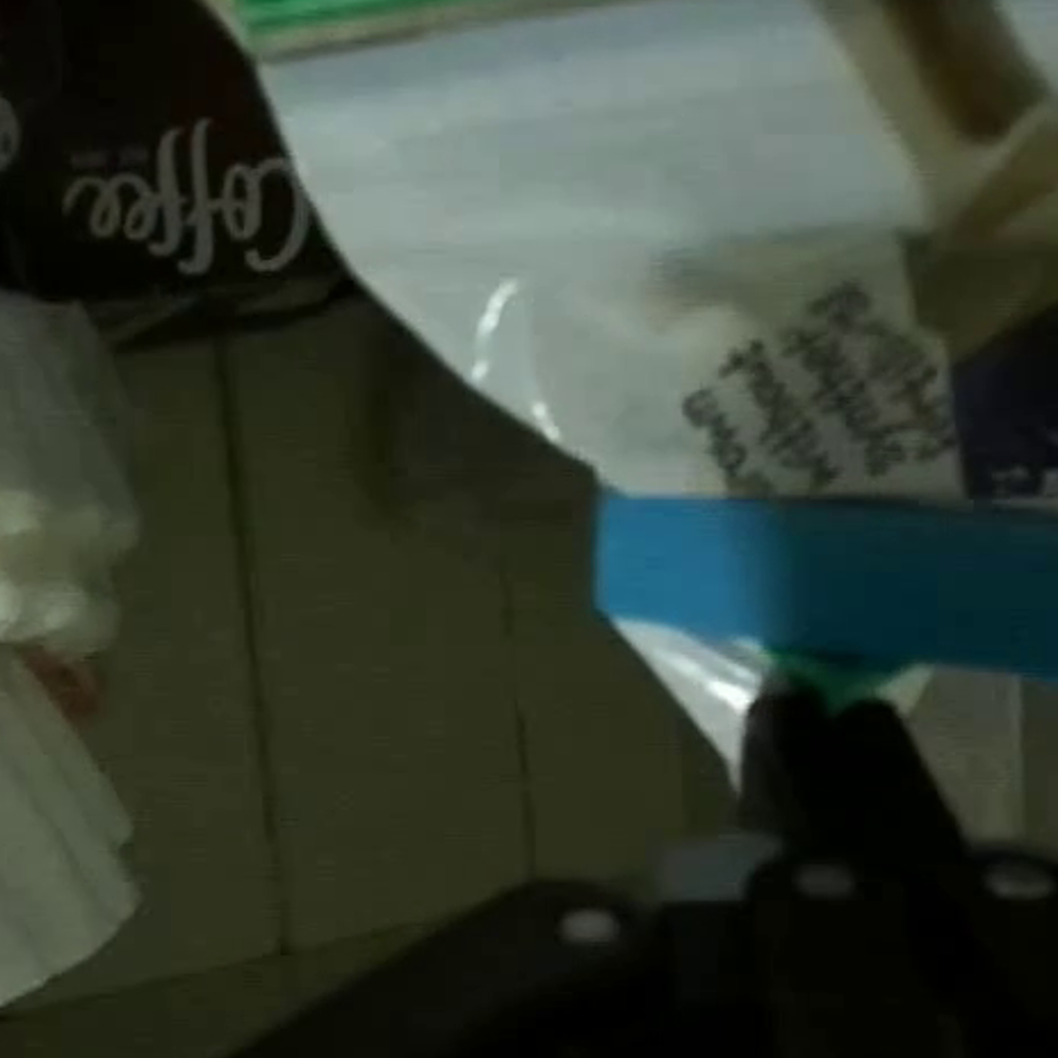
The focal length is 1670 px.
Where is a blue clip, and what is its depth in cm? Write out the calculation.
Position in the image: (885, 587)
Edge pixels: (894, 662), (913, 503)
Span in pixels = √((913 - 894)² + (662 - 503)²) = 160 px
Actual span ≈ 1.5 cm
Depth = focal length × actual span / span in pixels = 1670 × 1.5 / 160 = 15.7 cm
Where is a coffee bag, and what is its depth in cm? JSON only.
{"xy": [158, 151], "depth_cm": 30.8}
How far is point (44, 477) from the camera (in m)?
0.23
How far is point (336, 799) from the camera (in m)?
0.48
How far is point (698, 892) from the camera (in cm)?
13.4
